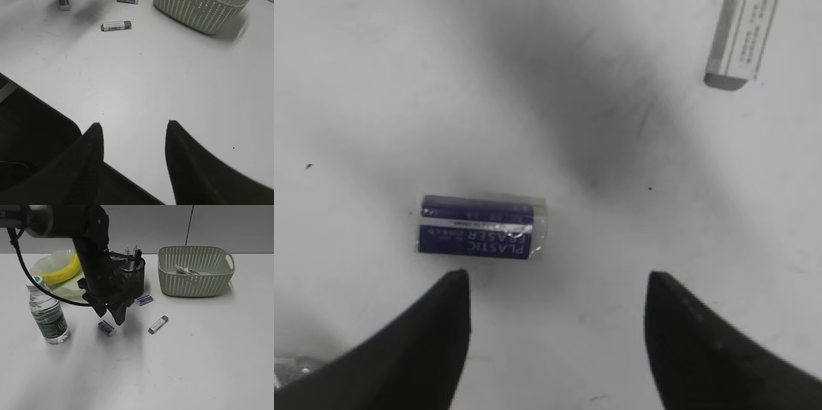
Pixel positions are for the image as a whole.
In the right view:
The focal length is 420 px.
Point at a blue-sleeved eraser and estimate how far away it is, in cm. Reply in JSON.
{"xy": [478, 227], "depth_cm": 16.2}
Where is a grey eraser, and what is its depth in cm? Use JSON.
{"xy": [740, 43], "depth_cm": 15.6}
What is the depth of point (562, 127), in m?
0.165
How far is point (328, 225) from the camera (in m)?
0.164
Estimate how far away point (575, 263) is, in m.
0.186
